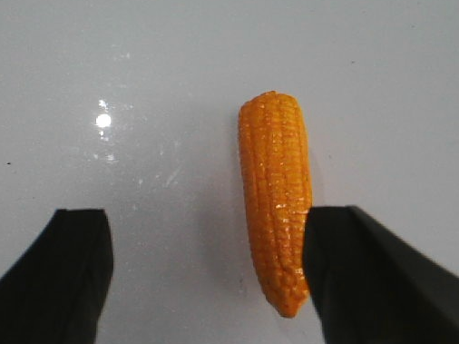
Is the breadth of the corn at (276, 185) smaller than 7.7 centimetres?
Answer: Yes.
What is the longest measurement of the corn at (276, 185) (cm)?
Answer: 13.5 centimetres.
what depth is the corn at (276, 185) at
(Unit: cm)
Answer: 26.3 centimetres.
